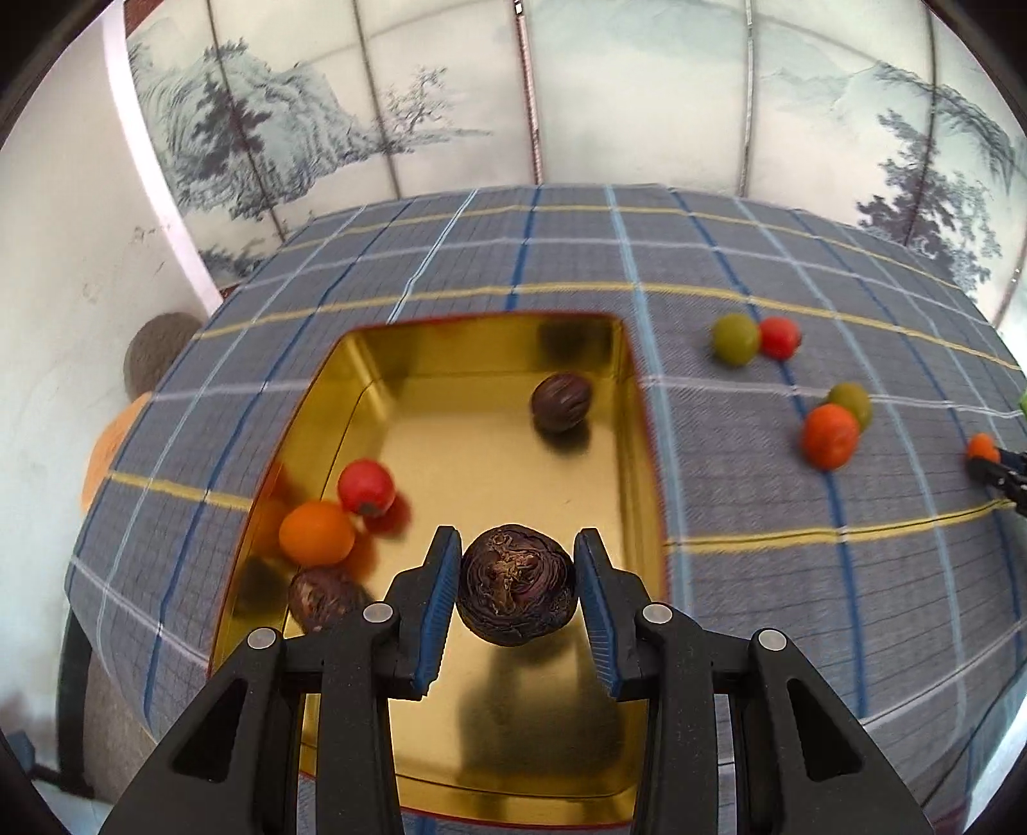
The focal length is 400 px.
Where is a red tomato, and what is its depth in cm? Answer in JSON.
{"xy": [365, 482], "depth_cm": 18.3}
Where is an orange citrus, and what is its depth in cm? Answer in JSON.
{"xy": [315, 534], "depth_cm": 16.4}
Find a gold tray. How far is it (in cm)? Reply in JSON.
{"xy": [518, 735], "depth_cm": 12.9}
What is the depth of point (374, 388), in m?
0.26
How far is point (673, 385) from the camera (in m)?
0.24
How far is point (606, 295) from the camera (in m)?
0.30
